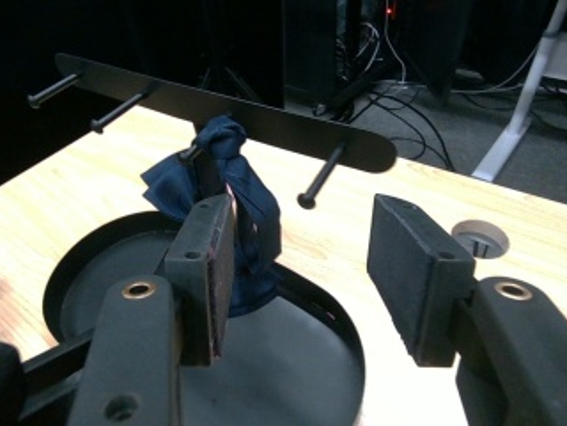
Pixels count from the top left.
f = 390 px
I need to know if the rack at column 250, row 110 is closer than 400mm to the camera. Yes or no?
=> Yes
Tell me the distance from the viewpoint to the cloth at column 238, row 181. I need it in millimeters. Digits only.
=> 183
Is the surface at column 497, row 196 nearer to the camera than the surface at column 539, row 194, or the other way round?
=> surface at column 497, row 196
